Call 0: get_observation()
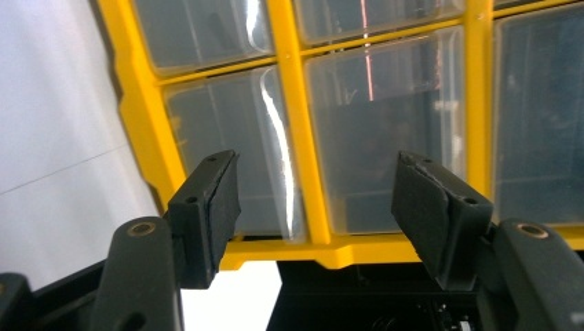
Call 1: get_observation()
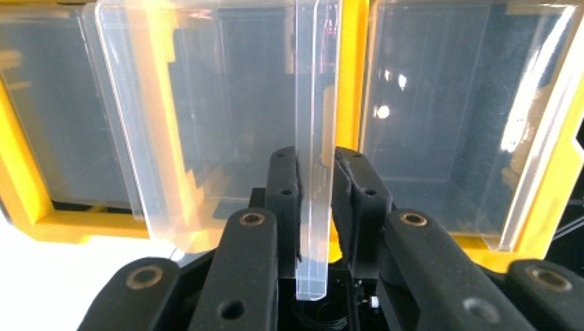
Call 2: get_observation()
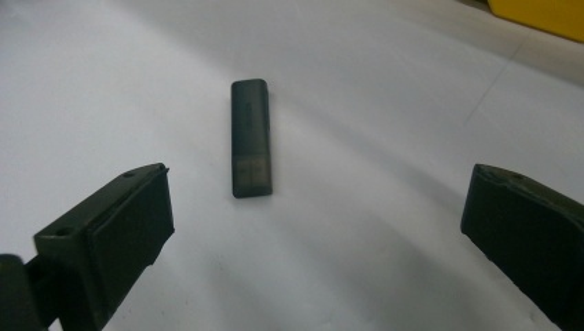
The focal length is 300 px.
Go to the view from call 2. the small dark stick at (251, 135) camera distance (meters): 0.13
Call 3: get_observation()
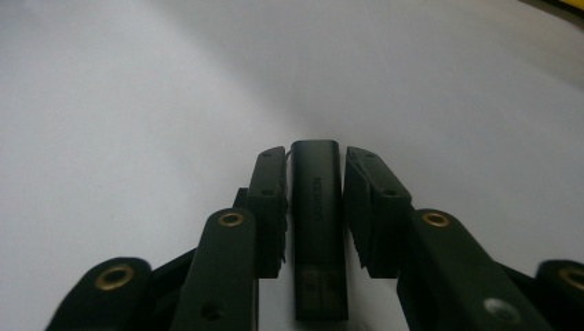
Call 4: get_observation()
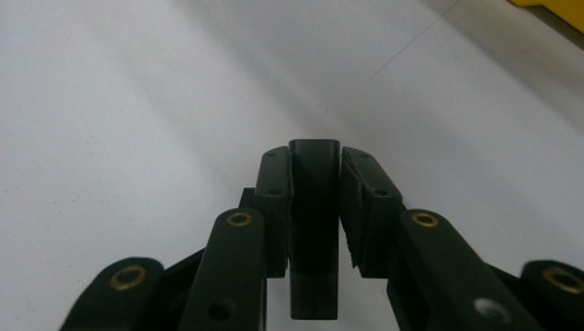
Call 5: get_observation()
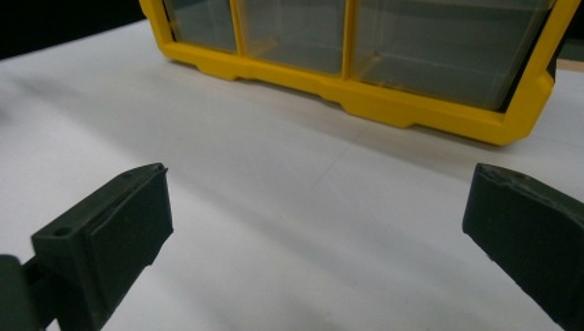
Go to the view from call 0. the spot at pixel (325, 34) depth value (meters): 0.16
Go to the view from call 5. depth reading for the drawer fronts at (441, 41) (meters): 0.20
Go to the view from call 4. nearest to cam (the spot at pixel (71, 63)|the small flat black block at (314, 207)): small flat black block at (314, 207)
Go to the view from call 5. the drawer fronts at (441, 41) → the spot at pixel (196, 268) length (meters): 0.21
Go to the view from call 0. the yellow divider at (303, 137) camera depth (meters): 0.18
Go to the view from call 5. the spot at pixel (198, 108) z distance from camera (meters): 0.29
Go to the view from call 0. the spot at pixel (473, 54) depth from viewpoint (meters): 0.15
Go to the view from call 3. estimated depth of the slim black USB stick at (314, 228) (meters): 0.09
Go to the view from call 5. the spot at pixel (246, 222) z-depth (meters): 0.17
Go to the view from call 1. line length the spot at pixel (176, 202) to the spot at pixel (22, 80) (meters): 0.10
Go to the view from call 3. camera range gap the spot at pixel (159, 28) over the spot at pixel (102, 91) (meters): 0.02
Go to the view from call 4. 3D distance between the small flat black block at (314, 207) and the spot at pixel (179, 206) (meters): 0.07
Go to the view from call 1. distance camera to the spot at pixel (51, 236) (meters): 0.18
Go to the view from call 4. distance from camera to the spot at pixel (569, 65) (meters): 0.16
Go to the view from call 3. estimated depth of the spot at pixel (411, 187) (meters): 0.11
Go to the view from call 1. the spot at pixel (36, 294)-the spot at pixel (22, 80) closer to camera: spot at pixel (22, 80)
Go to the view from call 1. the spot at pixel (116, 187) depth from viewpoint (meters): 0.18
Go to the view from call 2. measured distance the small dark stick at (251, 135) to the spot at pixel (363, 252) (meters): 0.07
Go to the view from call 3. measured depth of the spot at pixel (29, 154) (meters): 0.12
